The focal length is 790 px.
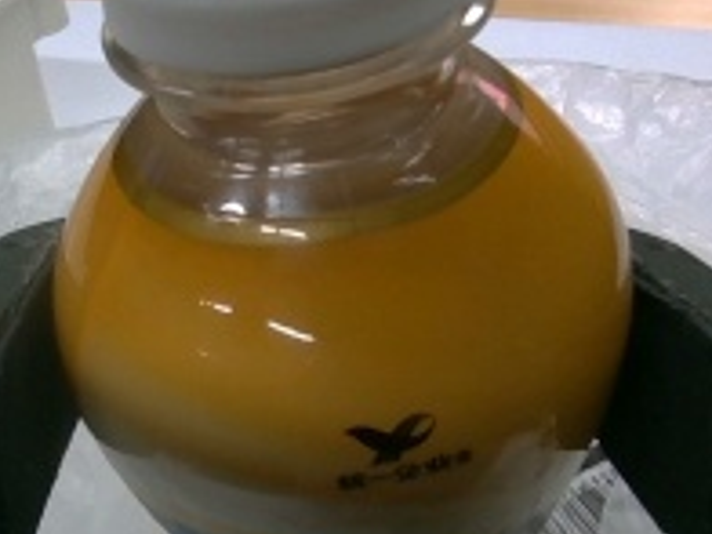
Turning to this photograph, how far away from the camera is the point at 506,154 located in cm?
7.4

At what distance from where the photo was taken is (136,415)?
71 mm

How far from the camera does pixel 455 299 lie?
0.221 feet

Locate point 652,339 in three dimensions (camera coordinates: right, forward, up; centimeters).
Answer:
(3.1, 8.8, -0.8)

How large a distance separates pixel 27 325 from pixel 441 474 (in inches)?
1.66

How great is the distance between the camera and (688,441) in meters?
0.082

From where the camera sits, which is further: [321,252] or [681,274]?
[681,274]

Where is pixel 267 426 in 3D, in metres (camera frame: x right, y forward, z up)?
(-0.007, 0.064, -0.013)

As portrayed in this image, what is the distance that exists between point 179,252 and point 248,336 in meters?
0.010

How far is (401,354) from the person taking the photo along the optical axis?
65mm

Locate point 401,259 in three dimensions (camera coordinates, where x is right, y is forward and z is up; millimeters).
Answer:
(4, 66, 1)

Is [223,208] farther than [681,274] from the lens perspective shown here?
No

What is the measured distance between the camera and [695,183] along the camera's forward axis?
26.5 cm

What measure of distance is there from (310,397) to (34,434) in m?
0.032

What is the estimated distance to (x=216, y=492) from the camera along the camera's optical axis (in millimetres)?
70

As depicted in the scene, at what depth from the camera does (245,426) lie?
2.55 inches

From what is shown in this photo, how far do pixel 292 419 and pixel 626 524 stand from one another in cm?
13.8

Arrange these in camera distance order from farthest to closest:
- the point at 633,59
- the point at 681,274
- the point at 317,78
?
the point at 633,59
the point at 681,274
the point at 317,78

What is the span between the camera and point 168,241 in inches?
2.68

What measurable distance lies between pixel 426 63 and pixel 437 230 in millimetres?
14

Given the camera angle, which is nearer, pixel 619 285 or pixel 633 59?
pixel 619 285

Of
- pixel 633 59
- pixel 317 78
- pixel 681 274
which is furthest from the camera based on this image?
pixel 633 59

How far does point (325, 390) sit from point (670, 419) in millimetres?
41
